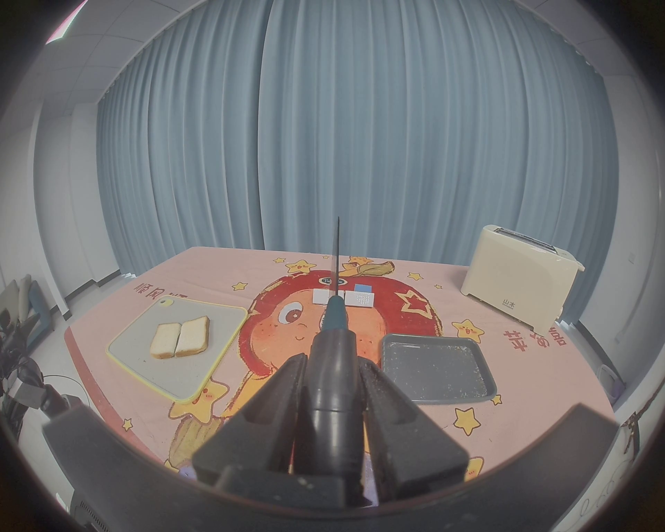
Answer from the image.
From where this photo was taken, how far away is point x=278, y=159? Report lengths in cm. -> 91.6 centimetres
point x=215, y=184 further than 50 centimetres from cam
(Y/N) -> Y
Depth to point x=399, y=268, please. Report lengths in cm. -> 48.3 centimetres
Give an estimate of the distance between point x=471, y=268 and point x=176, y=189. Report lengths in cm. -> 180.1 centimetres
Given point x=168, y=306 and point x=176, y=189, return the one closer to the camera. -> Point x=168, y=306
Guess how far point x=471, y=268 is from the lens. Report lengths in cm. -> 34.1 centimetres
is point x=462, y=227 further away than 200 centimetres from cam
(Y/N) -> N
